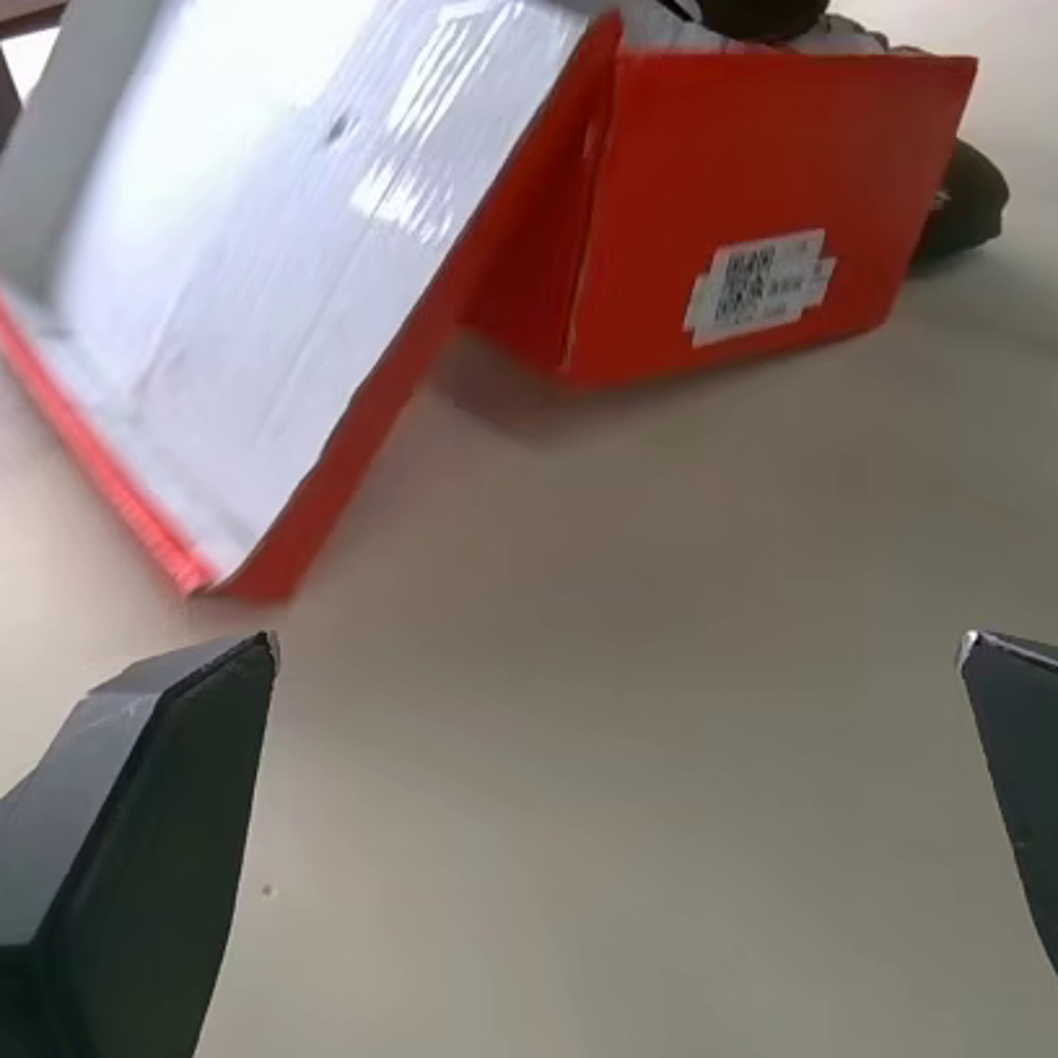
<question>Is the shoebox located at (735,211) more than 6.2 inches in width?</question>
<answer>no</answer>
<question>How far is the shoebox located at (735,211) from where the picture was taken? (Unit: inches)</question>
<answer>9.6</answer>
